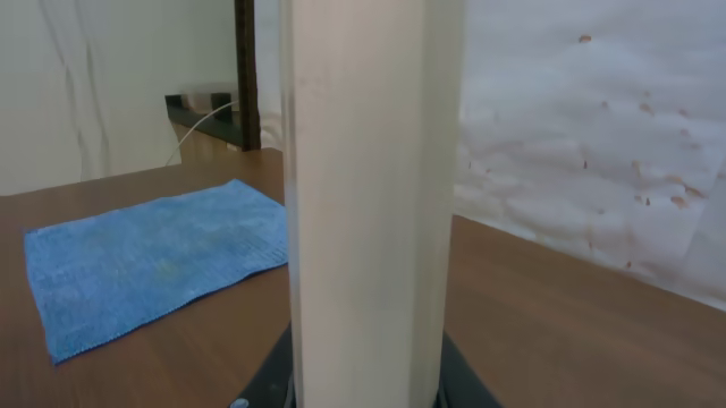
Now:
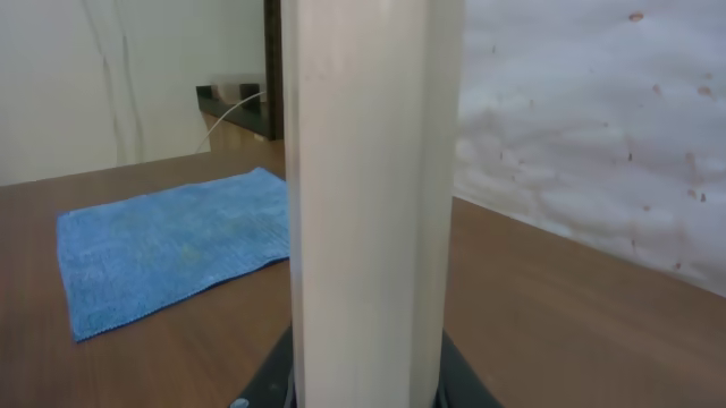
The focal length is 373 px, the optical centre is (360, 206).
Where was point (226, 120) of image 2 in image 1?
[198, 130]
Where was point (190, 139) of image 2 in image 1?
[160, 151]
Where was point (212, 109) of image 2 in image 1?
[183, 119]
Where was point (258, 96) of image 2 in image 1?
[230, 106]
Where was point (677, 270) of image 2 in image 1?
[628, 268]
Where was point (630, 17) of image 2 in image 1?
[580, 39]
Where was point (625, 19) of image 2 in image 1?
[575, 41]
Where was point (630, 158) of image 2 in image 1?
[585, 166]
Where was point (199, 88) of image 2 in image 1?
[168, 98]
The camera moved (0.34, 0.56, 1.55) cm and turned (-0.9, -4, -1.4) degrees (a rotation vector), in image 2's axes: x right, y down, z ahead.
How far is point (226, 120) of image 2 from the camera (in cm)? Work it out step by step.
Match in image 1: (198, 130)
Lens distortion: small
Without the rotation = (198, 130) rotated by (0.9, 4, 1.4) degrees = (230, 122)
Parallax in x = 230 - 226 = 4 px, too small to triangulate
Estimated depth ≈ 138.8 cm
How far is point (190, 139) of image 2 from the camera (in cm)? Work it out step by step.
Match in image 1: (160, 151)
Lens distortion: small
Without the rotation = (160, 151) rotated by (0.9, 4, 1.4) degrees = (193, 143)
Parallax in y = 143 - 139 = 4 px, too small to triangulate
Estimated depth ≈ 160.1 cm
